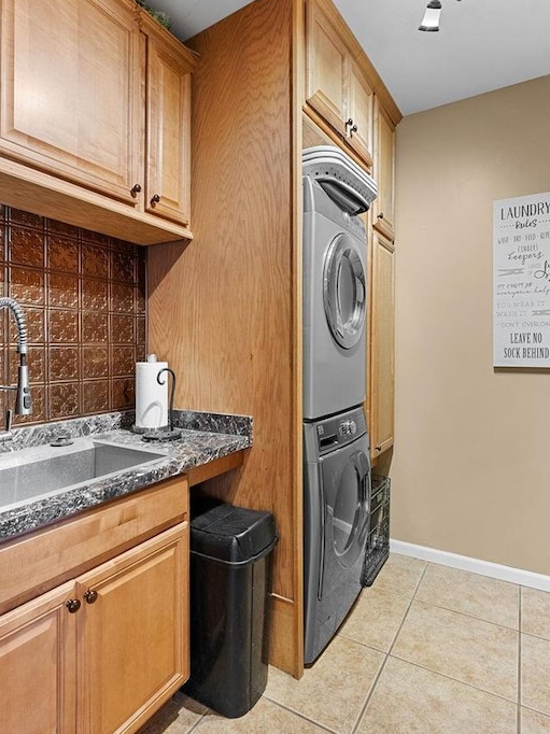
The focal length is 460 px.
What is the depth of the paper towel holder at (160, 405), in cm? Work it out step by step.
Edges: (157, 361), (157, 441)
Actual size ~ 32.7 cm
Size in pixels = 441 - 361 = 80 px
Depth = focal length * actual size / size in pixels = 460 * 32.7 / 80 = 188.0 cm
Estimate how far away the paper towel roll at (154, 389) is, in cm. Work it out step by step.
Edges: (152, 354), (151, 430)
Actual size ~ 31.1 cm
Size in pixels = sqrt((152 - 151)**2 + (430 - 354)**2) = 76 px
Depth = focal length * actual size / size in pixels = 460 * 31.1 / 76 = 188.2 cm
